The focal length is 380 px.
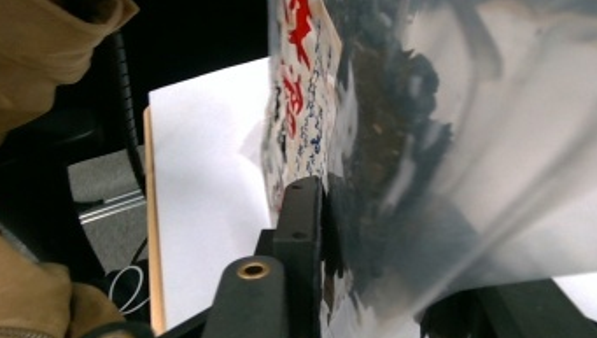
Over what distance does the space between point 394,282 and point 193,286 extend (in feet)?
0.78

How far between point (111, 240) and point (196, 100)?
1.00m

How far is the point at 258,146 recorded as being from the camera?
390mm

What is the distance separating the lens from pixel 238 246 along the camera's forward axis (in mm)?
299

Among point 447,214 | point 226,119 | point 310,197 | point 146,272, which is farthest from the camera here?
point 226,119

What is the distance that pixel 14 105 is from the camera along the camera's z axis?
0.35 meters

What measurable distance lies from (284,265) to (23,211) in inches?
18.89

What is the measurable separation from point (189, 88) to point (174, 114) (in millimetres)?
59

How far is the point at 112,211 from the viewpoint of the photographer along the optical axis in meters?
1.40

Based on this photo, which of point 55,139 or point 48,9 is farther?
point 55,139

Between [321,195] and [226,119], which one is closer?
[321,195]

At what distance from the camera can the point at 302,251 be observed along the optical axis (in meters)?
0.07

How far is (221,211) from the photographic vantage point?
0.33m

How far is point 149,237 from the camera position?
1.105ft

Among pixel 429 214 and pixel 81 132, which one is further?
pixel 81 132

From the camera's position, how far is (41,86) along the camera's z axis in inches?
13.71

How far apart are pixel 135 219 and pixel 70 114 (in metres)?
0.98

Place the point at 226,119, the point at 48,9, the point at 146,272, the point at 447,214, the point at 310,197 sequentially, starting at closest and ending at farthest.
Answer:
the point at 447,214 → the point at 310,197 → the point at 48,9 → the point at 146,272 → the point at 226,119

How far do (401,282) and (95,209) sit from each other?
154.9cm

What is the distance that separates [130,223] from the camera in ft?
4.39

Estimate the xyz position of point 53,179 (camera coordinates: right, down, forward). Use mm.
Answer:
(-278, 12, 453)

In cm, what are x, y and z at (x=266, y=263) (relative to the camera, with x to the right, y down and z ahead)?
(-0.6, 1.8, 7.1)

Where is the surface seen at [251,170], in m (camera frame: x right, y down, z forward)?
(-0.044, 0.002, 0.364)
